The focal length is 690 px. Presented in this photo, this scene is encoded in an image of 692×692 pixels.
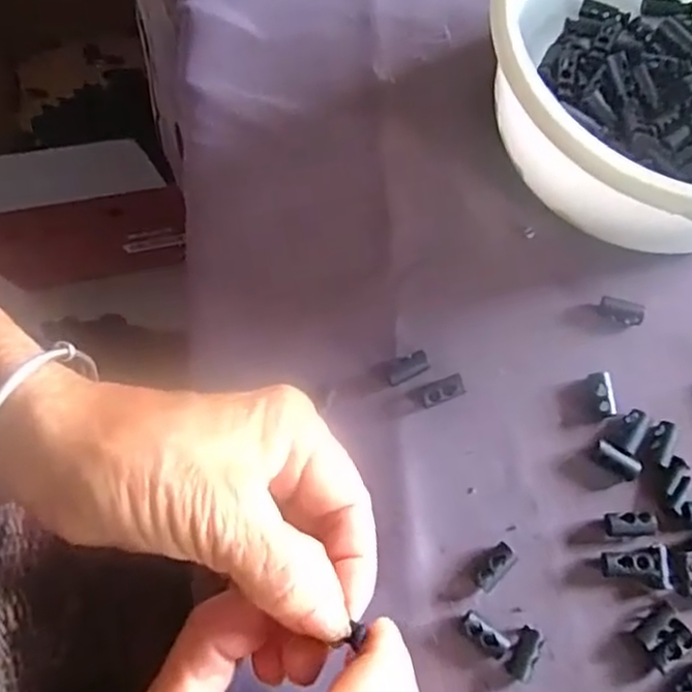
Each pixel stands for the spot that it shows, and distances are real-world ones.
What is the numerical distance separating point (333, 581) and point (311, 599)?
0.011 m

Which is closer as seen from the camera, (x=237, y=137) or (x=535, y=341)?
(x=535, y=341)

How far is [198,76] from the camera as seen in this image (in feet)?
1.055

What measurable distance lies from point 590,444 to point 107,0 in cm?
83.1

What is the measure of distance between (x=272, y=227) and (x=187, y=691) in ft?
0.587

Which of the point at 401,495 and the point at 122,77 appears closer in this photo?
the point at 401,495

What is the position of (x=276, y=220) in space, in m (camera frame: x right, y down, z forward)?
(-0.030, -0.057, 0.307)

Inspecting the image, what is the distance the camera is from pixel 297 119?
318 millimetres

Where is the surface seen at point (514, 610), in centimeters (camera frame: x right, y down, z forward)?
(6.5, 10.0, 26.7)

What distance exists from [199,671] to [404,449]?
108 millimetres

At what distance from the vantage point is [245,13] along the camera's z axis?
1.070 feet

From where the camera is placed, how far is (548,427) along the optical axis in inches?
11.08

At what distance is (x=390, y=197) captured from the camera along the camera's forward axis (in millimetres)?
305

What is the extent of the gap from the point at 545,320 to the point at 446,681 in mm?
145

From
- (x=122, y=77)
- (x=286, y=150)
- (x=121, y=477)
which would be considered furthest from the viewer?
(x=122, y=77)

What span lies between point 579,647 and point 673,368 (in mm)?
117

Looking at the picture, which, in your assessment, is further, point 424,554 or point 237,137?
point 237,137

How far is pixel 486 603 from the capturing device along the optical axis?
26.7 cm

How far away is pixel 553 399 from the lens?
0.283 m

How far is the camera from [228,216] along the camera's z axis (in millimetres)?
310

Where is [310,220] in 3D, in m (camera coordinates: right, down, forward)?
(-0.015, -0.057, 0.307)

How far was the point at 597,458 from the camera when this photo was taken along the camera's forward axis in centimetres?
27.6

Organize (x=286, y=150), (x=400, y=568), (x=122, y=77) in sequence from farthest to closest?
1. (x=122, y=77)
2. (x=286, y=150)
3. (x=400, y=568)
